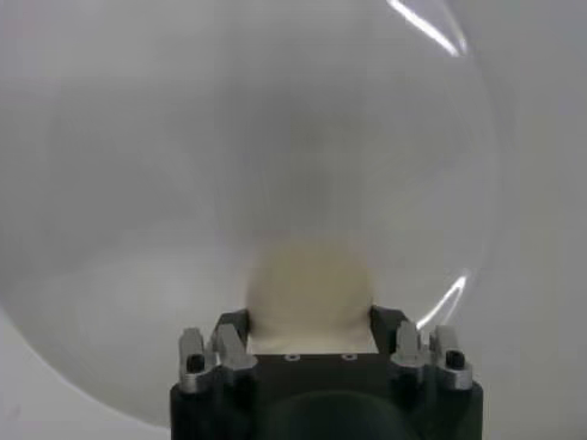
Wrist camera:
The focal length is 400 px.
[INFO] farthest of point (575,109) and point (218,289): Point (575,109).
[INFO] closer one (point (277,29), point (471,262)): Point (277,29).
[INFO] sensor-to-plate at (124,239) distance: 23.2 cm.
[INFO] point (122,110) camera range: 22.8 cm.
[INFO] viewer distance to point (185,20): 23.2 cm.
